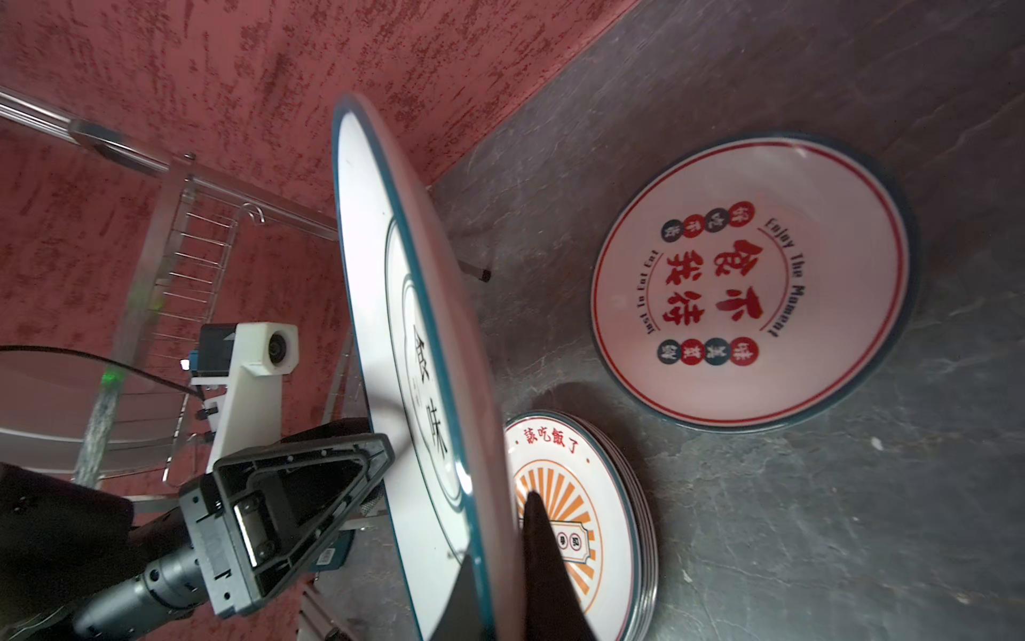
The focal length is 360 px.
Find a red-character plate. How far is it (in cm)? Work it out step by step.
Location: (749, 314)
Edge pixels: (744, 138), (763, 429)
Apparent span = √((763 - 744)² + (429 - 138)²) = 292 px
True span ≈ 18.6 cm
Depth = focal length · true span / apparent span = 360 · 18.6 / 292 = 22.9 cm
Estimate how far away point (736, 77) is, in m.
0.301
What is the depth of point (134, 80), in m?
0.548
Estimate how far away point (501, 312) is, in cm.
46.4
